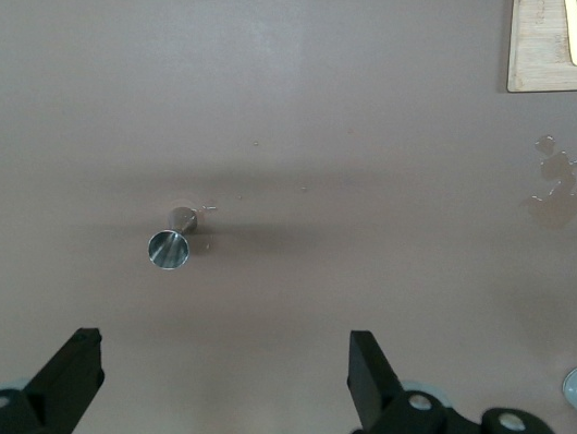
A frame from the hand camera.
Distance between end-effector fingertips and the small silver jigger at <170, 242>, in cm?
37.8 cm

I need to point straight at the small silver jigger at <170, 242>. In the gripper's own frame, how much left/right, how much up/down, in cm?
9.5 cm left, 5.2 cm down

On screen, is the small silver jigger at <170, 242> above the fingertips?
yes

